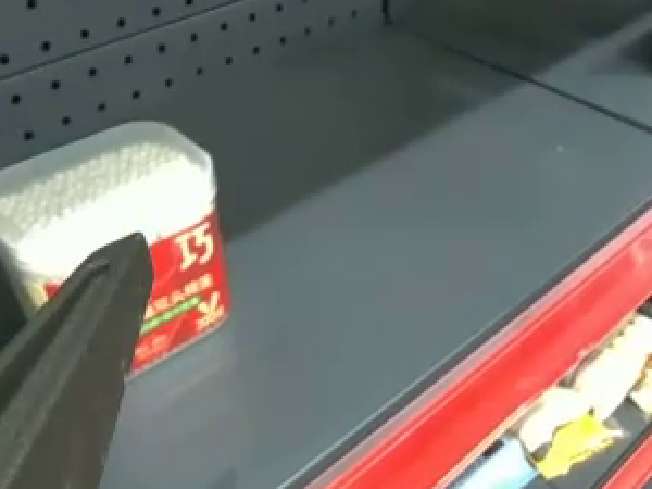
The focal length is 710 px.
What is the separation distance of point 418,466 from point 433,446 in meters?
0.01

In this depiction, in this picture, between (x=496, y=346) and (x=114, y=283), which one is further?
(x=496, y=346)

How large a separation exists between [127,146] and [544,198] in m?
0.23

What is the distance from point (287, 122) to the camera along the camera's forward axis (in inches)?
19.68

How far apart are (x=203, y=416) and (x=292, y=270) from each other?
0.324ft

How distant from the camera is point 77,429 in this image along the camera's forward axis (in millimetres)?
100

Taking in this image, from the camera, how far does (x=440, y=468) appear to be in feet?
1.03

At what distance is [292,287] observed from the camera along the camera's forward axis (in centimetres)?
36.3

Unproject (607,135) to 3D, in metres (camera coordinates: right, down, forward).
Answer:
(0.184, -0.071, 0.459)

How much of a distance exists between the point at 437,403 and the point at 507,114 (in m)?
0.25

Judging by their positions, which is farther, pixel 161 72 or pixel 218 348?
pixel 161 72

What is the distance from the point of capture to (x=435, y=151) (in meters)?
0.46

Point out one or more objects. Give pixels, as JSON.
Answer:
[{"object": "tub", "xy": [107, 237]}]

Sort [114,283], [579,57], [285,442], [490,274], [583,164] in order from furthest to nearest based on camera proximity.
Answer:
[579,57] > [583,164] > [490,274] > [285,442] > [114,283]

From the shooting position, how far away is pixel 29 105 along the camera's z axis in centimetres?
46.9

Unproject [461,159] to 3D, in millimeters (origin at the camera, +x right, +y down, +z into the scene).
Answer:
(86, -53, 447)

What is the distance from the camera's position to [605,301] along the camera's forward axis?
1.224 feet

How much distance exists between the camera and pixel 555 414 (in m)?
0.74
